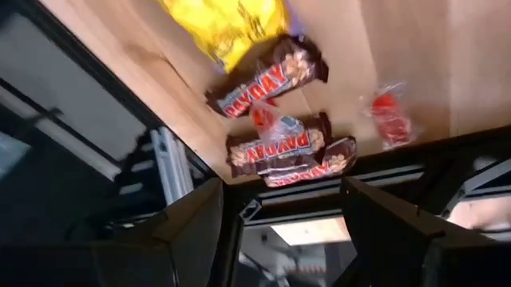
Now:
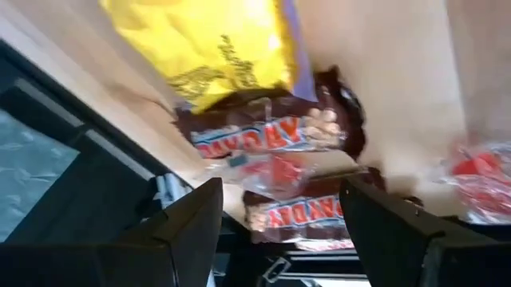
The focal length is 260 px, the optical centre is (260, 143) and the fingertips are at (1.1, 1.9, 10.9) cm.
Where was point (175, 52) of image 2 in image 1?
[210, 19]
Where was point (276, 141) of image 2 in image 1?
[271, 86]
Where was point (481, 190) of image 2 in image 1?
[388, 119]
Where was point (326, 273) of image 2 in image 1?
[289, 214]
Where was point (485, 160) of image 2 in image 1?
[388, 97]
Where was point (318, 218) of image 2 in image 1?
[284, 150]
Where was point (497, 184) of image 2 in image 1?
[397, 113]
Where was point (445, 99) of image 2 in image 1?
[361, 52]
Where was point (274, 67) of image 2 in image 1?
[274, 15]
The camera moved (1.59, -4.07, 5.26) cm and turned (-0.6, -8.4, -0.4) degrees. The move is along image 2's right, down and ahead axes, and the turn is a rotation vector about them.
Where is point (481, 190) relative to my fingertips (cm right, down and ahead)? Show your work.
Match in image 1: (388, 119)
Lens distortion: small
Corrected for the turn = (388, 119) rotated by (0.6, 8.4, 0.4) degrees = (440, 115)
Disparity in y = 115 - 190 = -75 px
Pixels from centre = 115 - 143 = -28 px
Depth = (focal length · move down - pixels from centre · move ahead) / disparity = (260 · (-4.07) - (-28) · 5.26) / (-75) = (-1058.2 - (-147.28)) / (-75) = -910.92 / (-75) = 12.1 cm
Right of the camera = (x - centre x) · depth / focal length = (481 - 260) · 12.1 / 260 = 10.3 cm
Down from the camera = (y - centre y) · depth / focal length = (190 - 143) · 12.1 / 260 = 2.2 cm
From the fingertips = (right, down, depth) - fingertips = (10.3, 2.2, 12.1) - (1.1, 1.9, 10.9) = (9.2, 0.3, 1.2) cm
Between the fingers? no
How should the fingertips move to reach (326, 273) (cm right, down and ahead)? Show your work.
Match in image 1: (289, 214)
Lens distortion: small
Corrected for the turn = (289, 214) rotated by (0.6, 8.4, 0.4) degrees = (328, 213)
Disparity in y = 213 - 273 = -60 px
Pixels from centre = 213 - 143 = 70 px
Depth = (focal length · move down - pixels from centre · move ahead) / disparity = (260 · (-4.07) - 70 · 5.26) / (-60) = (-1058.2 - 368.2) / (-60) = -1426.4 / (-60) = 23.8 cm
Right of the camera = (x - centre x) · depth / focal length = (326 - 260) · 23.8 / 260 = 6.0 cm
Down from the camera = (y - centre y) · depth / focal length = (273 - 143) · 23.8 / 260 = 11.9 cm
From the fingertips = (right, down, depth) - fingertips = (6.0, 11.9, 23.8) - (1.1, 1.9, 10.9) = (4.9, 10.0, 12.9) cm
Between the fingers? no
